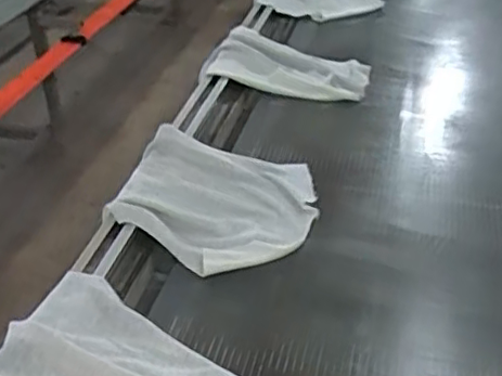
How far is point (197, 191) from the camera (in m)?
1.026
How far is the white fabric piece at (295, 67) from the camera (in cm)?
147.5
